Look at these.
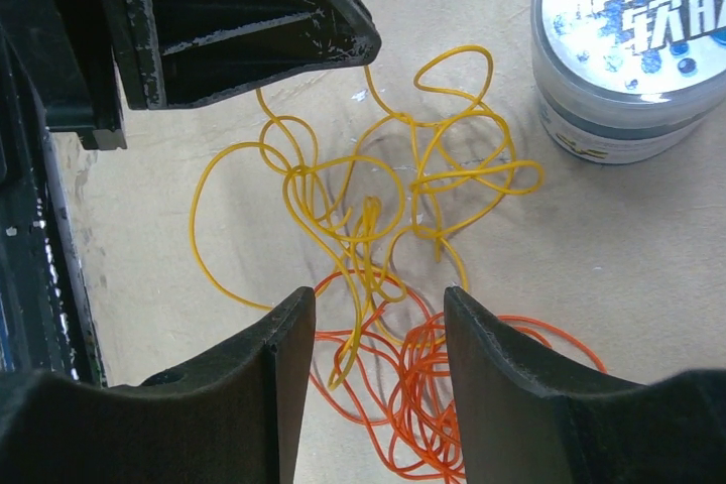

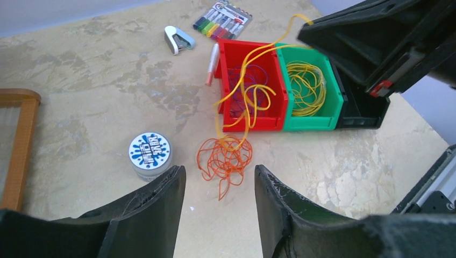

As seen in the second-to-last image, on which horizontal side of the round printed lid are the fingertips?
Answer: Left.
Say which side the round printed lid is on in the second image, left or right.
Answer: Left.
